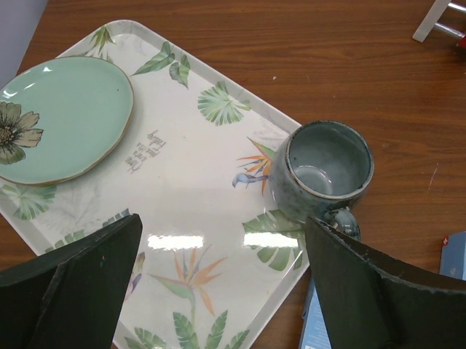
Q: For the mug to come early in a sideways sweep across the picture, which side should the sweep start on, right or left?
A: right
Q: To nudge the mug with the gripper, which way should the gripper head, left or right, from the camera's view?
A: right
